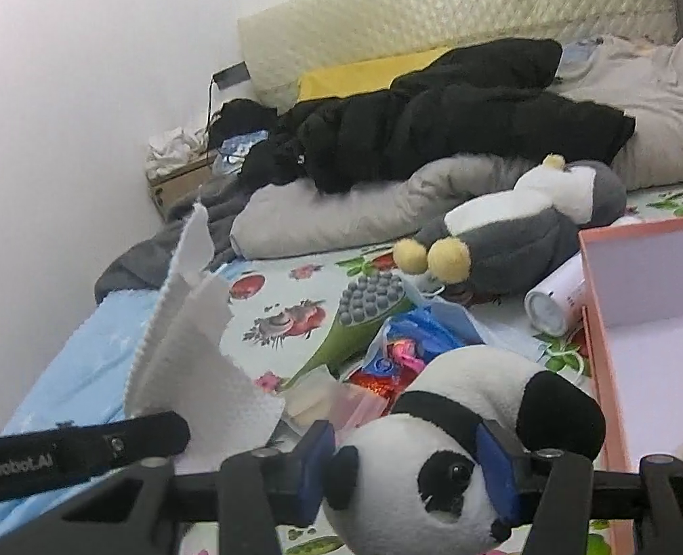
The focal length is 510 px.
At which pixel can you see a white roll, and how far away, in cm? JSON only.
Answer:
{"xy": [557, 302], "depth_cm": 47.7}

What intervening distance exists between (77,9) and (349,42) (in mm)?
1128

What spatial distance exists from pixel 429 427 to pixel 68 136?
1864 millimetres

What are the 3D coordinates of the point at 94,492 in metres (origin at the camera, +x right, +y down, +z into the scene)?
(-0.049, 0.040, 0.082)

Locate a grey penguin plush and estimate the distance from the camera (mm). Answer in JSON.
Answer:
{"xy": [517, 231], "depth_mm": 531}

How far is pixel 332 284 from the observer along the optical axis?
759 millimetres

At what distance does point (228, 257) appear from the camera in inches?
38.38

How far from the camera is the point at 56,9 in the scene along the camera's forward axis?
4.867ft

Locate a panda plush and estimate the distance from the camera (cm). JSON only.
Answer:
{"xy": [436, 468], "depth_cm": 13.1}

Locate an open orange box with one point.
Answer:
[610,404]

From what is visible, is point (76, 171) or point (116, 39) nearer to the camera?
point (76, 171)

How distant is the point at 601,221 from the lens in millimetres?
567

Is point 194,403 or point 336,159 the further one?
point 336,159

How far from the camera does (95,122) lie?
1709 mm

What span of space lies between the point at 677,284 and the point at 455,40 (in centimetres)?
170.3

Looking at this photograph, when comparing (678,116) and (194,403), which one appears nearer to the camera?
(194,403)

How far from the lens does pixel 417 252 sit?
61.6cm

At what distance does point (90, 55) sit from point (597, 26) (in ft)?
6.509

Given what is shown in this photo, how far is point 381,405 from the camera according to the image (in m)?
0.483

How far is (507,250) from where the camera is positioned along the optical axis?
0.524m

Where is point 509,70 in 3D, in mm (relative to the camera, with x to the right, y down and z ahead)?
(334, -433, 934)
